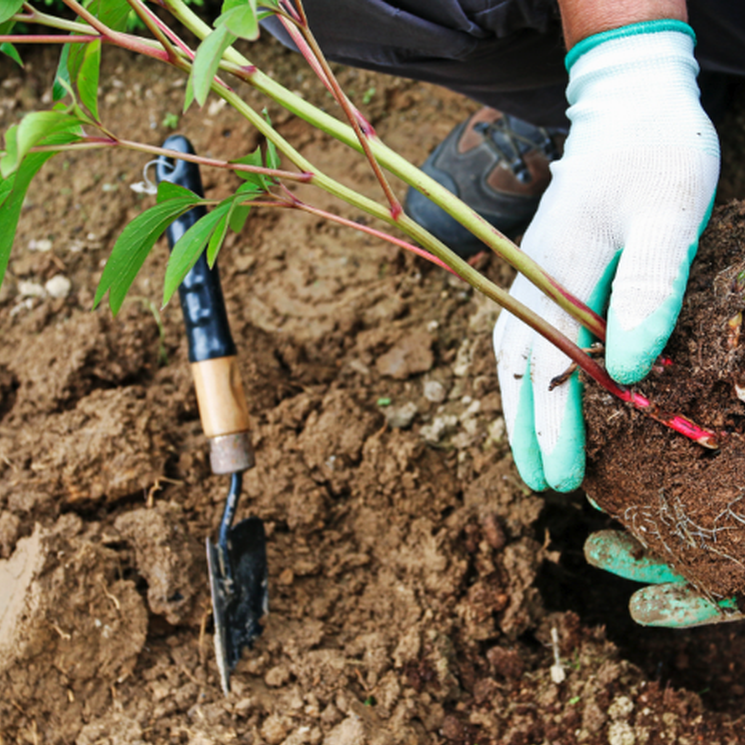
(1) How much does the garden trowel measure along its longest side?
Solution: About 11.6 inches
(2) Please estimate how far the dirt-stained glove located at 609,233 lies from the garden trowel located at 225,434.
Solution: About 9.0 inches
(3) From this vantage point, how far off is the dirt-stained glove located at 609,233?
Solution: About 17.2 inches
